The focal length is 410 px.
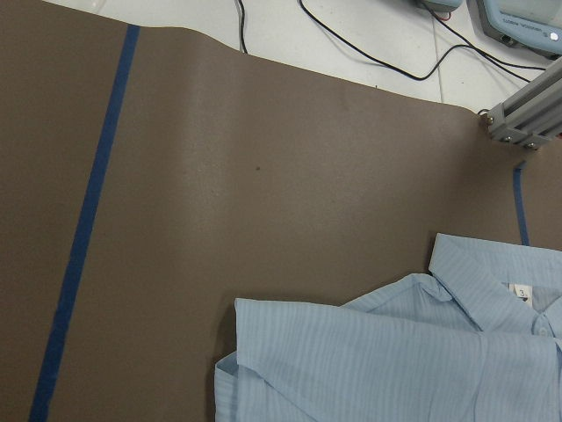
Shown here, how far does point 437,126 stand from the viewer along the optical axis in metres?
0.42

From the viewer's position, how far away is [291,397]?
288 millimetres

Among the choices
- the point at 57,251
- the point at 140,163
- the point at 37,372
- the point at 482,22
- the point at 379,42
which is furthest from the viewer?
the point at 482,22

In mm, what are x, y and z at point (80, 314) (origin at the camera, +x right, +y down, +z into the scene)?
(-131, 66, 266)

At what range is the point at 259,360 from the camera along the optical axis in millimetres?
289

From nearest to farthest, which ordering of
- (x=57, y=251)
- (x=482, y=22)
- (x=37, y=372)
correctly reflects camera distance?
1. (x=37, y=372)
2. (x=57, y=251)
3. (x=482, y=22)

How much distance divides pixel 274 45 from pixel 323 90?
0.599 ft

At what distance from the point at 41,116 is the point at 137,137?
0.226 feet

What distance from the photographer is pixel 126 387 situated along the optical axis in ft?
0.85

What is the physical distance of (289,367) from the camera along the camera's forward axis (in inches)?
11.58

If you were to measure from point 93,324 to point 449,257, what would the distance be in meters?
0.29

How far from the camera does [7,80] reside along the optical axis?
304 mm

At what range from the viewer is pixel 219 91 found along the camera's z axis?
35.8 cm

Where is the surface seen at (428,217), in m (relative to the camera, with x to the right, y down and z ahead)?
(0.137, 0.004, 0.380)

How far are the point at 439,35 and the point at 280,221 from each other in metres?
0.49

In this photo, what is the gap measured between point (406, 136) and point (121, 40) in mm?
276

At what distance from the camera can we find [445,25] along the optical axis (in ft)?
2.17

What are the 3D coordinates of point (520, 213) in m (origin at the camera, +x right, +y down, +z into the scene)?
(0.244, 0.000, 0.417)

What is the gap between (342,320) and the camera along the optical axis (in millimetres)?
318

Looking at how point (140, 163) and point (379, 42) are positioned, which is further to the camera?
point (379, 42)

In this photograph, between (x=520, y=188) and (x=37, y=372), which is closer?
(x=37, y=372)

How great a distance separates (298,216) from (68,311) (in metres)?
0.18

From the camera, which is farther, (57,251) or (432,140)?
(432,140)
